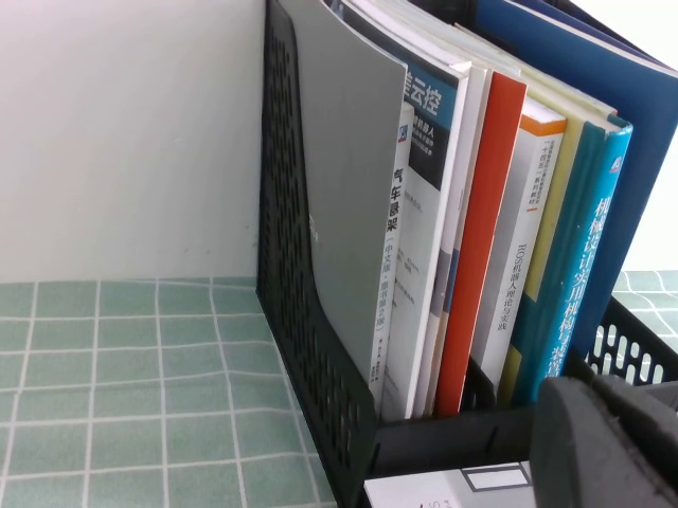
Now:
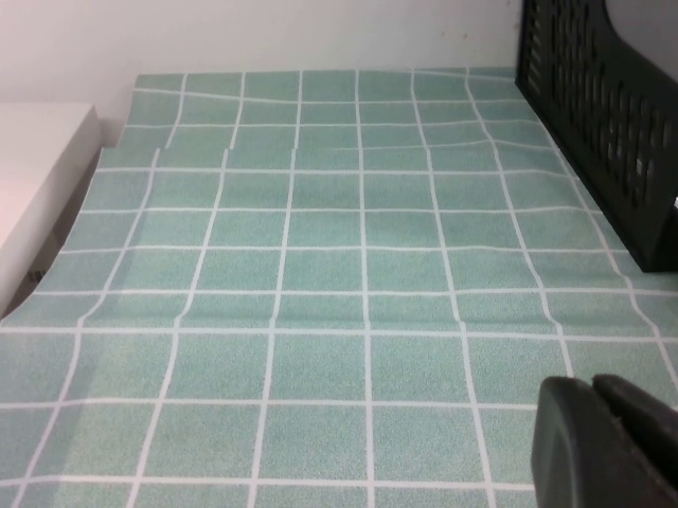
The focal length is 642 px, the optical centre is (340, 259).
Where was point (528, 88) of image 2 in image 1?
[265, 303]
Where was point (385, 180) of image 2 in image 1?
[115, 427]
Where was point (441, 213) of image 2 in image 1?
[169, 469]
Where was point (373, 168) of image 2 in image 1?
[103, 415]
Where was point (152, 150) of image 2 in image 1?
out of view
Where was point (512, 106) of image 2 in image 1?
[251, 321]
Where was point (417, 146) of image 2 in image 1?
[154, 380]
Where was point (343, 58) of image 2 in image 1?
[84, 269]
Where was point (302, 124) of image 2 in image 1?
[32, 350]
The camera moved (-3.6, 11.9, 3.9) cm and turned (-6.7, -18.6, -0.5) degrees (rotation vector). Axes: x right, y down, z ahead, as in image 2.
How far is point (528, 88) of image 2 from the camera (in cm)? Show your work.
In image 1: (265, 303)
Lens distortion: small
Corrected for the turn = (265, 303) rotated by (6.7, 18.6, 0.5) degrees = (476, 228)
Shift in y = 228 - 88 = 140 px
Pixels from centre = 228 - 259 = -31 px
Depth = (focal length * move down - pixels from centre * move ahead) / shift = (642 * 11.9 - (-31) * 3.9) / 140 = (7639.8 - (-120.9)) / 140 = 7760.7 / 140 = 55.4 cm
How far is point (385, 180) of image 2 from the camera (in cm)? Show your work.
In image 1: (115, 427)
Lens distortion: small
Corrected for the turn = (115, 427) rotated by (6.7, 18.6, 0.5) degrees = (334, 340)
Shift in y = 340 - 180 = 160 px
Pixels from centre = 340 - 259 = 81 px
Depth = (focal length * move down - pixels from centre * move ahead) / shift = (642 * 11.9 - 81 * 3.9) / 160 = (7639.8 - 315.9) / 160 = 7323.9 / 160 = 45.8 cm
